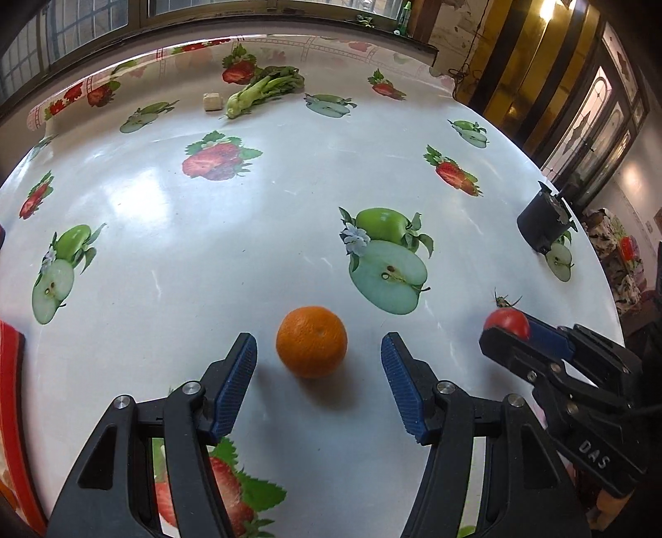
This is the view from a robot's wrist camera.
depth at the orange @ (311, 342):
11.0 cm.
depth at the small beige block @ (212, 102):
25.0 cm.
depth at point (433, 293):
16.7 cm.
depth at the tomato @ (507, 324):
11.0 cm.
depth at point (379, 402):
12.5 cm.
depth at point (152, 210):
16.7 cm.
